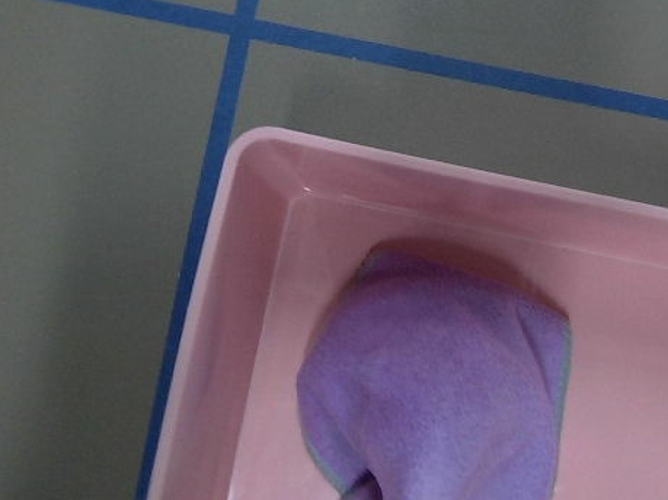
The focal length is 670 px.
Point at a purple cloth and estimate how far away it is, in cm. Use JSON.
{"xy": [431, 378], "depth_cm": 25.3}
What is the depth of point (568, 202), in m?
0.23
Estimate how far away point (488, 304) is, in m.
0.30
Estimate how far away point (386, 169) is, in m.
0.24
